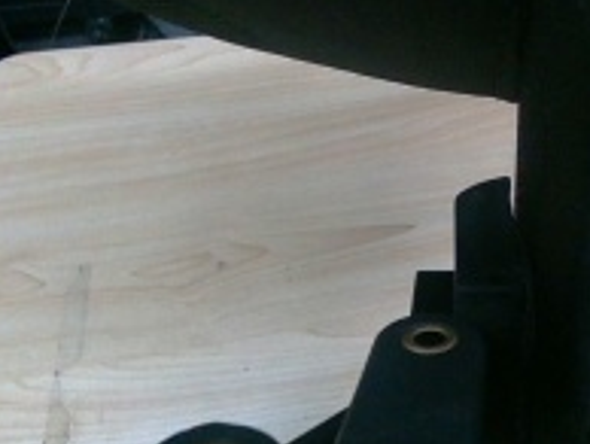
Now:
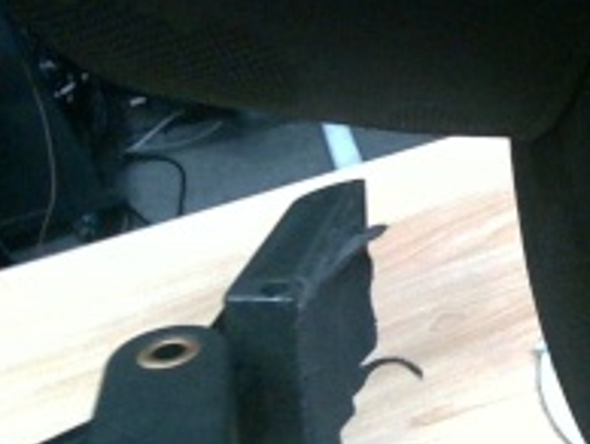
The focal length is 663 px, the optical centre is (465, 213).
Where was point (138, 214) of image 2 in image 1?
[155, 26]
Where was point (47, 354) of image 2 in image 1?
[100, 153]
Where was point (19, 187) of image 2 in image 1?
out of view
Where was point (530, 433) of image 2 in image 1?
out of view
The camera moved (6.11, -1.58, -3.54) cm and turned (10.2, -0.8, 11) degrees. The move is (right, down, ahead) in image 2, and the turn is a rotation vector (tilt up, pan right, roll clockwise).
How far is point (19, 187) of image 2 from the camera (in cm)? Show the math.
Same point in image 1: out of view, so can't triangulate
Depth by eye ~ 127.7 cm
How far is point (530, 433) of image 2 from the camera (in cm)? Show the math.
Same point in image 1: out of view, so can't triangulate
Depth by eye ~ 31.5 cm
